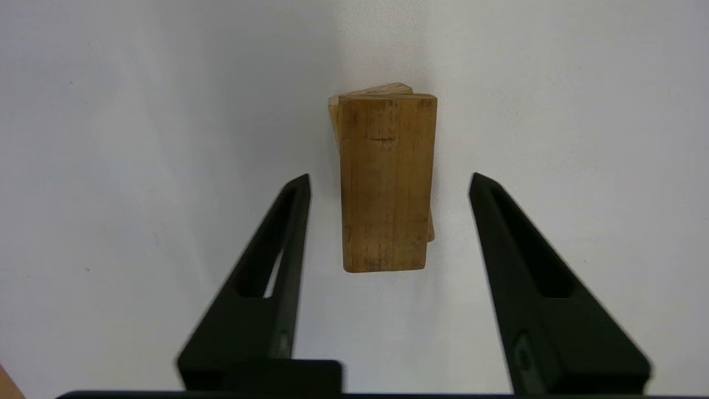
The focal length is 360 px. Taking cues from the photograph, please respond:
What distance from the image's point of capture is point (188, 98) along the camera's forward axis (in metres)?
0.18

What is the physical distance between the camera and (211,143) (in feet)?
0.62

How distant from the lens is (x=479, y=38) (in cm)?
18.7

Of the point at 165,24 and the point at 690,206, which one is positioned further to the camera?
the point at 690,206

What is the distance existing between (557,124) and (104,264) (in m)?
0.28

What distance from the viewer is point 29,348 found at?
0.22 meters

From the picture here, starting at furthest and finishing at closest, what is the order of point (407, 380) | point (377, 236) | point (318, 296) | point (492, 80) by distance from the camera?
point (407, 380), point (318, 296), point (492, 80), point (377, 236)

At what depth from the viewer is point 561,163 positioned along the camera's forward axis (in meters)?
0.22

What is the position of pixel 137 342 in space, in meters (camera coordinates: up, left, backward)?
(-0.089, 0.138, -0.225)

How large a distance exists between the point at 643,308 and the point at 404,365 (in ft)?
0.60

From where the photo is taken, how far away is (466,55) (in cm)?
18.9

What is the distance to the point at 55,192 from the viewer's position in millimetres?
189

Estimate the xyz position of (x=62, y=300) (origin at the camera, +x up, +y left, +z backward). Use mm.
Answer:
(-59, 173, -210)

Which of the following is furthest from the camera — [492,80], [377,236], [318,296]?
[318,296]

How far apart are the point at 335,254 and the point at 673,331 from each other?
0.888ft

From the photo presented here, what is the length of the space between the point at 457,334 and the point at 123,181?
0.23m

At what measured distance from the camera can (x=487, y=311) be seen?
0.25 m

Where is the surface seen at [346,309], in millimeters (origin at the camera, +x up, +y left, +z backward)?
(-71, 6, -234)

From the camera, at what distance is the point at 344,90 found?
0.19 m

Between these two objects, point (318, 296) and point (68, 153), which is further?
point (318, 296)

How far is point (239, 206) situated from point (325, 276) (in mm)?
68

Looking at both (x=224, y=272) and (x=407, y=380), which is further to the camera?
(x=407, y=380)

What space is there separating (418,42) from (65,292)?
24.6 centimetres
